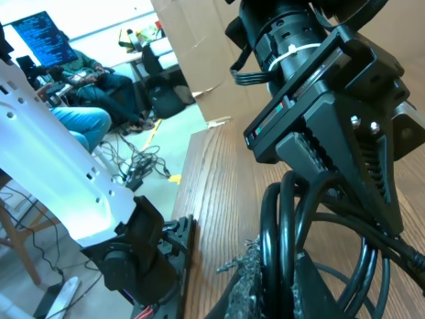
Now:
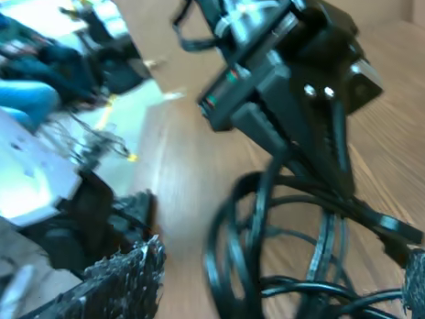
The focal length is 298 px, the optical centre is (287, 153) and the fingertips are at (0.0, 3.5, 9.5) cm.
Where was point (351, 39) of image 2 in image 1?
[395, 77]
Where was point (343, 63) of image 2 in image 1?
[388, 99]
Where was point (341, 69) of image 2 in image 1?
[386, 104]
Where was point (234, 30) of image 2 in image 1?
[284, 67]
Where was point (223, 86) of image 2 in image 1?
[271, 118]
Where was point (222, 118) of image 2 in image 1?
[266, 149]
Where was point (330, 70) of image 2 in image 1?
[375, 104]
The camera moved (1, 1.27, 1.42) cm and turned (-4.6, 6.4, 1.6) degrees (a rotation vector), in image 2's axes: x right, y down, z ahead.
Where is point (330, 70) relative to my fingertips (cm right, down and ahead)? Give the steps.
Match in image 1: (375, 104)
Lens distortion: small
Corrected for the turn = (375, 104) rotated by (4.6, -6.4, -1.6) degrees = (339, 79)
Disparity in x = 339 - 330 = 9 px, too small to triangulate
Depth ≈ 18.3 cm
Right of the camera = (x - centre x) · depth / focal length = (330 - 287) · 18.3 / 298 = 2.6 cm
Down from the camera = (y - centre y) · depth / focal length = (70 - 153) · 18.3 / 298 = -5.1 cm
Offset = (right, down, depth) - fingertips = (2.6, -5.1, 18.3) - (0.0, 3.5, 9.5) = (2.6, -8.6, 8.8) cm
Between the fingers? no
